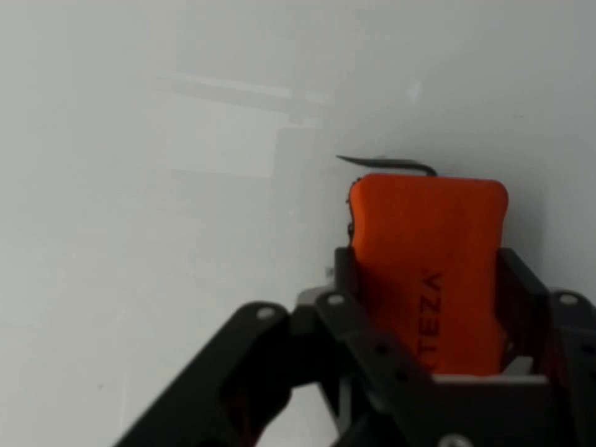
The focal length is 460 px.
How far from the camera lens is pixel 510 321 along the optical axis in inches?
5.53

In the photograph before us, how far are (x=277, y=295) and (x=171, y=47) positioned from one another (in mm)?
105

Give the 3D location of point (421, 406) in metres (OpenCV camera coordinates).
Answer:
(0.021, 0.031, 0.076)

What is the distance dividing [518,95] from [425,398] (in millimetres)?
154

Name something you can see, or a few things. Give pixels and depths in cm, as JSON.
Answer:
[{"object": "dark curved scribble", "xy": [388, 162], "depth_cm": 18.2}, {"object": "eraser", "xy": [431, 213], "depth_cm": 15.5}]

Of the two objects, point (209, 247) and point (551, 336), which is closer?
point (551, 336)

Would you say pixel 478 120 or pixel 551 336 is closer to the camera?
pixel 551 336

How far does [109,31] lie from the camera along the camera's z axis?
181mm

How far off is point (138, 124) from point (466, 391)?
0.493 feet

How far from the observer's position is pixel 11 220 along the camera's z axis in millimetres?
179

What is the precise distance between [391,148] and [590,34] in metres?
0.099

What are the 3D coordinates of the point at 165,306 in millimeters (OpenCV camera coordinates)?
(-51, 32, 182)

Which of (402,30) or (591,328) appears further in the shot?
(402,30)

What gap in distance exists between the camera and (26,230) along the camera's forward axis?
18.0 cm

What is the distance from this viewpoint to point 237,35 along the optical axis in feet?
0.600

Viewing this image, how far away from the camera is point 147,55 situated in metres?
0.182

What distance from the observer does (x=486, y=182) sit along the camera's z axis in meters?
0.157

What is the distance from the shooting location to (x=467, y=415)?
0.246 ft
